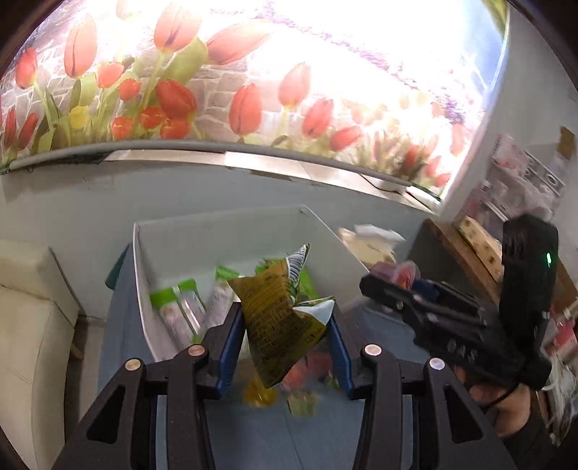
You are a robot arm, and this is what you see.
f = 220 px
What distance separates the surface at (446, 272) from the camera?
Options: 51.6 centimetres | 101.8 centimetres
101.8 centimetres
I need the actual distance from the surface at (218, 122) to the surface at (438, 255), not the on-screen one.
Options: 143.8 centimetres | 100.7 centimetres | 293.2 centimetres | 205.3 centimetres
100.7 centimetres
How far from the surface at (185, 362) is the surface at (231, 130)?
Options: 70.3 centimetres | 39.5 centimetres | 222.3 centimetres | 125.0 centimetres
39.5 centimetres
